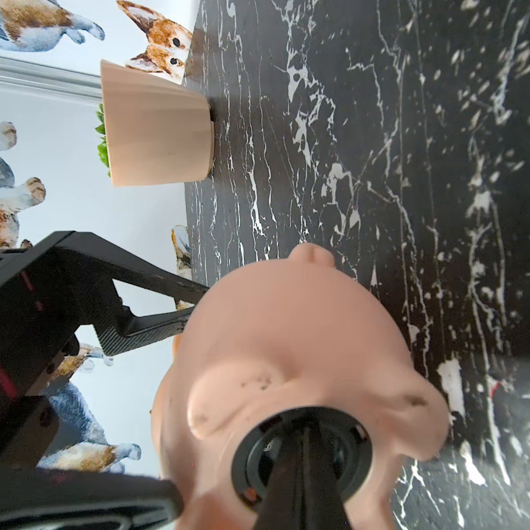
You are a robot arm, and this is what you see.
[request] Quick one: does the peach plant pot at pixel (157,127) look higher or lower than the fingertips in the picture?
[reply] higher
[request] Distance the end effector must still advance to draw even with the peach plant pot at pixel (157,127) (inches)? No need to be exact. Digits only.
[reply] 12
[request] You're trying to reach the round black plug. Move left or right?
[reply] left
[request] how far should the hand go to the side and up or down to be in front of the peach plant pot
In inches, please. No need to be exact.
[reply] left 7 / up 3
